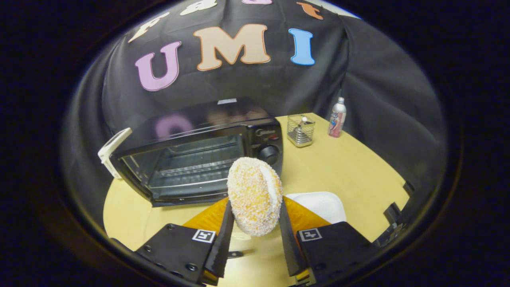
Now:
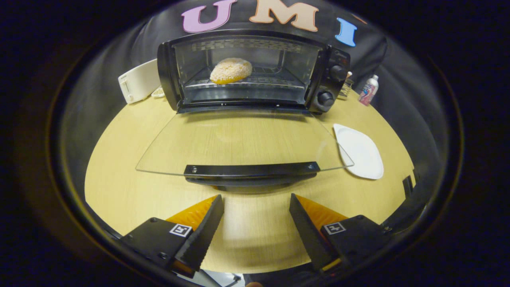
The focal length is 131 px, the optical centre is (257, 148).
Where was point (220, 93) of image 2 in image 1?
[176, 189]
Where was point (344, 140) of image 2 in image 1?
hidden
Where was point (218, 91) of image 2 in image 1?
[173, 187]
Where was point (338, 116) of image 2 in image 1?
[298, 175]
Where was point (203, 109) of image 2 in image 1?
[168, 203]
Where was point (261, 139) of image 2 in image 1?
hidden
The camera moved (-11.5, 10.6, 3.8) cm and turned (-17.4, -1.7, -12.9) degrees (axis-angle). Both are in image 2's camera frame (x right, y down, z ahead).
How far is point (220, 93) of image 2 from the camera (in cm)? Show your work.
In image 1: (176, 189)
Lens distortion: too large to triangulate
Depth by eye ≈ 21.9 cm
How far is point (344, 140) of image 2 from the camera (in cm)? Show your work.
In image 1: hidden, so can't triangulate
Depth by eye ≈ 23.6 cm
